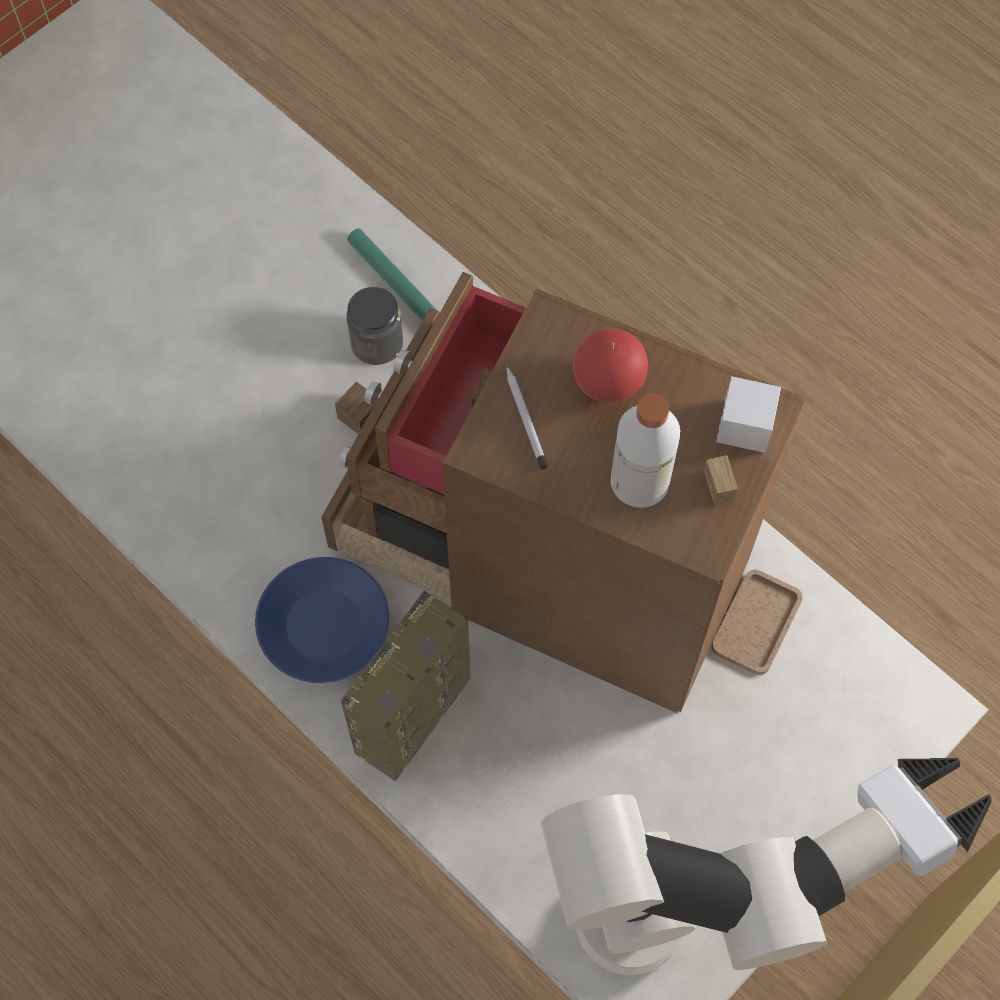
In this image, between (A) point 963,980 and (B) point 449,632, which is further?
(A) point 963,980

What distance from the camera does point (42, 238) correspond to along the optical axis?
7.804 ft

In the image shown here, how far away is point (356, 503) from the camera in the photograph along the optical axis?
84.39 inches

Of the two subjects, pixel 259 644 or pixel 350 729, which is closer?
pixel 350 729

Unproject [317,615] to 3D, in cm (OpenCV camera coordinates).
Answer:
(-22.7, 14.4, 214.8)

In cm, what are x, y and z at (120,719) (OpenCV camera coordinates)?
(-63.2, 36.6, 287.5)

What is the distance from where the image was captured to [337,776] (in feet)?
9.306

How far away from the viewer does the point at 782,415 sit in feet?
5.844

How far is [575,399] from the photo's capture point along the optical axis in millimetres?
1788

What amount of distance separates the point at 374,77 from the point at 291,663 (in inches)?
65.76

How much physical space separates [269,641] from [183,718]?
32.20 inches

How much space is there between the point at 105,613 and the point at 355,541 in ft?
3.214

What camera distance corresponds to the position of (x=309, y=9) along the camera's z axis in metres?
3.490

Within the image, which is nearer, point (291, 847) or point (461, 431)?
point (461, 431)

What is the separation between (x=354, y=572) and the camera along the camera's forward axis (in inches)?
84.82

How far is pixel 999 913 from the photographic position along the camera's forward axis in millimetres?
2748

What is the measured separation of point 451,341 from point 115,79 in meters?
0.920

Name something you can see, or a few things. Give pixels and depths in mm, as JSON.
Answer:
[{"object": "jar", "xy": [374, 326], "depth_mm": 2213}, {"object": "box", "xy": [408, 685], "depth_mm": 1895}]
